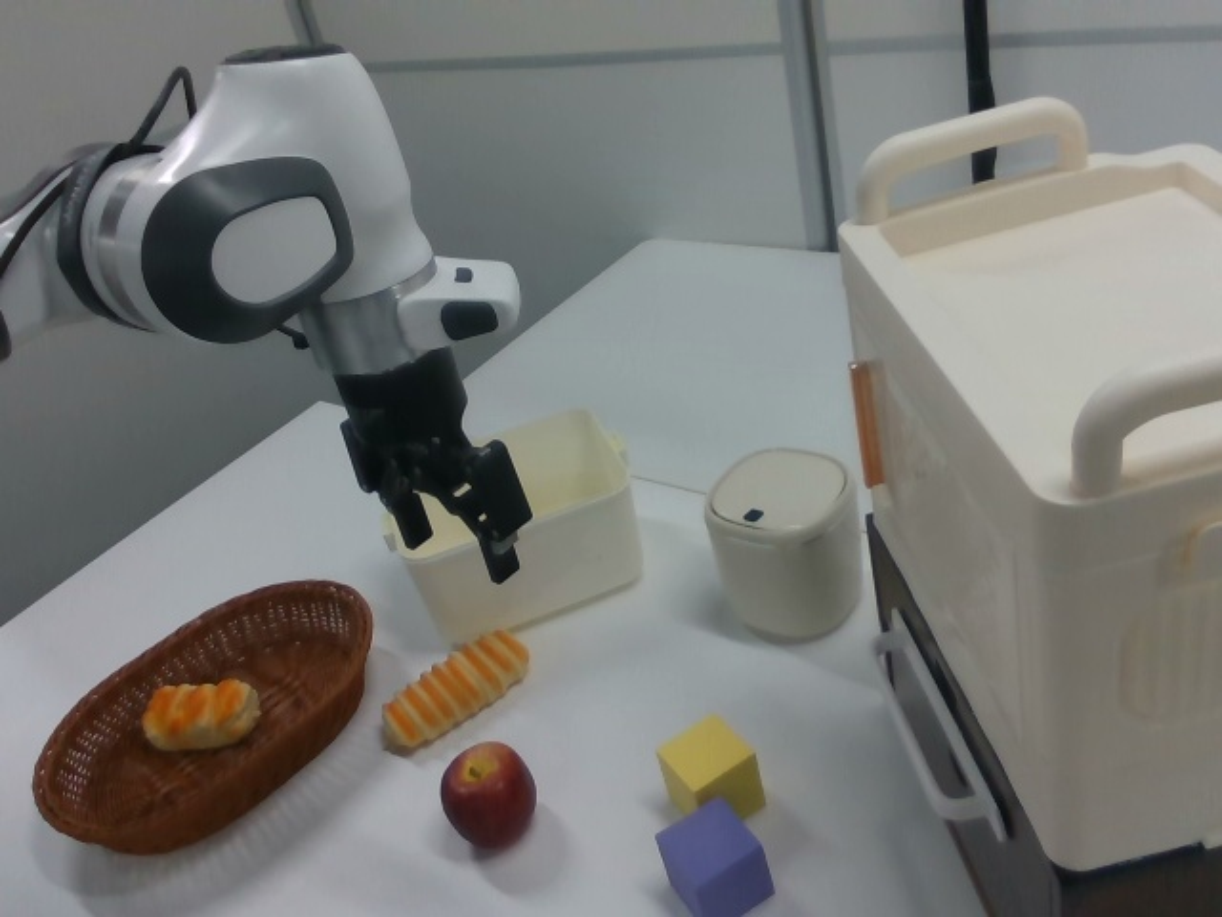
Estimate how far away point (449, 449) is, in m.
0.725
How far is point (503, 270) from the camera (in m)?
0.706
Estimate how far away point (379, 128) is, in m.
0.636
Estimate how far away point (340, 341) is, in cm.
67.0
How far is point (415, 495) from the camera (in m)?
0.818
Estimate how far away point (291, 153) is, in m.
0.601
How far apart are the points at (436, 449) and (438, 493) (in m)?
0.032
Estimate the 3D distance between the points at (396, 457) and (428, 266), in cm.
13.7
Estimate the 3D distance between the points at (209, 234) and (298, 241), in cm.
4.7
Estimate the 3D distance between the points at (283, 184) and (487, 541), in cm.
26.1
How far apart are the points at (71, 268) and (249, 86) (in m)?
0.137
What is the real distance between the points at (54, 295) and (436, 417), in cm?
22.2
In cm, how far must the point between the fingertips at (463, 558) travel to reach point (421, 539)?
4.4
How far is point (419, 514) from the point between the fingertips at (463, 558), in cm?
4.9
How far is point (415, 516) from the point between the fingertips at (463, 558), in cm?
4.9
